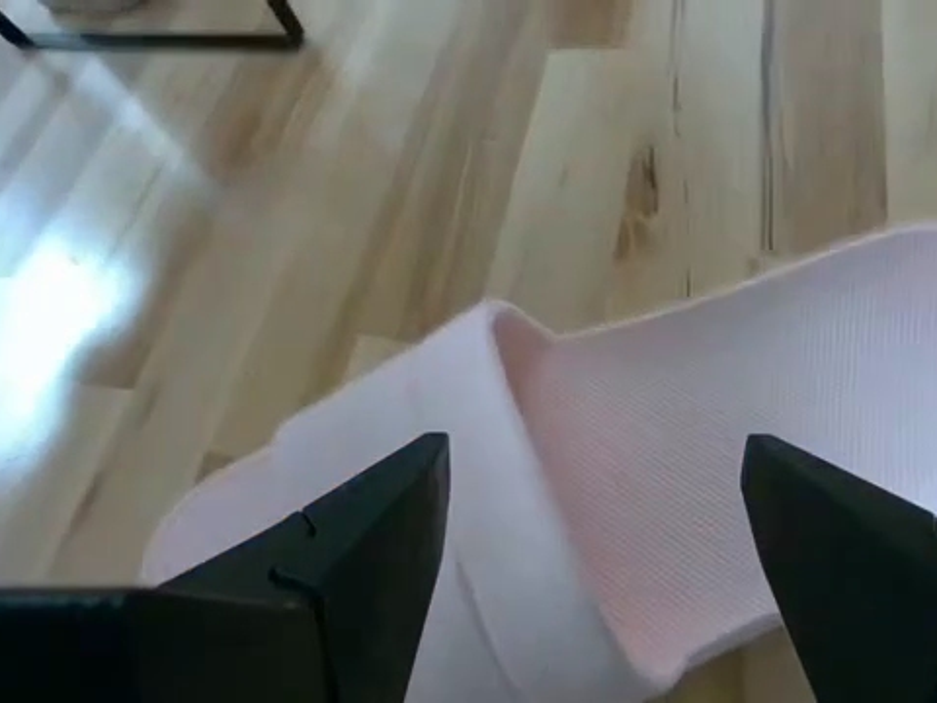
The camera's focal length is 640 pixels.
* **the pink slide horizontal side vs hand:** right
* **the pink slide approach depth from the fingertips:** 4.9 cm
